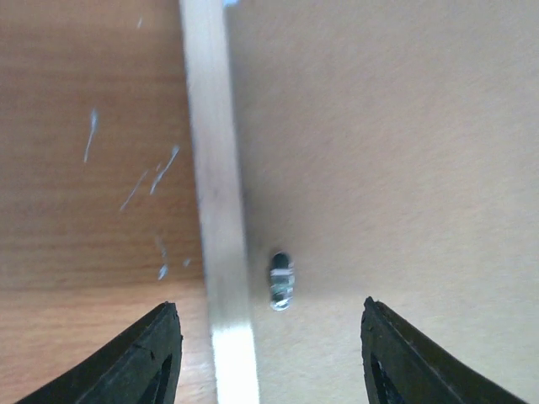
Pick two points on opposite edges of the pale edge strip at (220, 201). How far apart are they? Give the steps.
Physical size ≈ 1.6 cm
Opposite edges: (198, 204), (240, 200)
Size in pixels = √((240 − 198)² + (204 − 200)²) = 42 px
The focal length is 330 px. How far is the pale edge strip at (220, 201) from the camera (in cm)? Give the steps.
Depth = focal length × physical size ÷ size in pixels = 330 × 1.6 ÷ 42 = 12.6 cm
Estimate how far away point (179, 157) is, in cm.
13.1
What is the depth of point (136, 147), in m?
0.13
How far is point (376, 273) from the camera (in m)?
0.14
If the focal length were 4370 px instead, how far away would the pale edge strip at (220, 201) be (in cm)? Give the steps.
Depth = focal length × physical size ÷ size in pixels = 4370 × 1.6 ÷ 42 = 166.5 cm
